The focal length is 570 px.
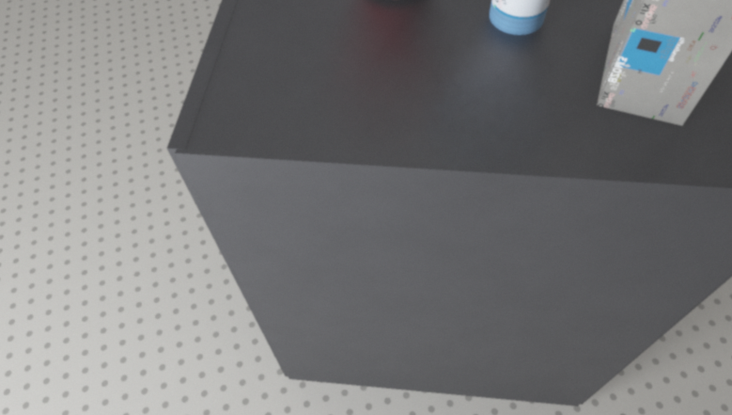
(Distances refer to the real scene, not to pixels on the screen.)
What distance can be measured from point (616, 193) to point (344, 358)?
1.549ft

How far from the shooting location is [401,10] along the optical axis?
47.7 centimetres

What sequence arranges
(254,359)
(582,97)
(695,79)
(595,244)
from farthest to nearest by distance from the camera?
1. (254,359)
2. (595,244)
3. (582,97)
4. (695,79)

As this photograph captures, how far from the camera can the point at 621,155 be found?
0.39m

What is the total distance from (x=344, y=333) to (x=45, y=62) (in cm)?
103.7

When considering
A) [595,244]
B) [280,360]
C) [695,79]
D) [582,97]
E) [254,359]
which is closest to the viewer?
[695,79]

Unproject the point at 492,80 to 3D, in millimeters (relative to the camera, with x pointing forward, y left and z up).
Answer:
(430, -97, 97)

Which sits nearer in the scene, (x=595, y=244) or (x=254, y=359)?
(x=595, y=244)

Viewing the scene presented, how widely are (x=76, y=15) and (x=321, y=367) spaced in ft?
3.58

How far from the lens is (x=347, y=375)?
2.723 ft

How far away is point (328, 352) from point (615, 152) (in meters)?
0.48

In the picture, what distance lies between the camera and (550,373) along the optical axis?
72.6 centimetres

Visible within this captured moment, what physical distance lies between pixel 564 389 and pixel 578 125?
19.60 inches

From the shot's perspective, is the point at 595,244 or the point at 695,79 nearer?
the point at 695,79

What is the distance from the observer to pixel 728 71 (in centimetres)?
42.8

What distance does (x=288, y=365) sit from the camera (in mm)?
816

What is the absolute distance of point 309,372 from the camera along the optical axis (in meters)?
0.83

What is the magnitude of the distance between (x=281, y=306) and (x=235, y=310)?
13.53 inches

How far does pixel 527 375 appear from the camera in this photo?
74.2cm

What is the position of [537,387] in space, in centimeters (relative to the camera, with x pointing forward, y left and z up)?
(78.2, -23.7, -24.7)

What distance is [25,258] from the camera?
100.6cm

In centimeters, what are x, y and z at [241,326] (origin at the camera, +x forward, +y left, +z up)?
(92.6, 20.4, -19.3)

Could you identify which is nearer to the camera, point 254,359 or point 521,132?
point 521,132
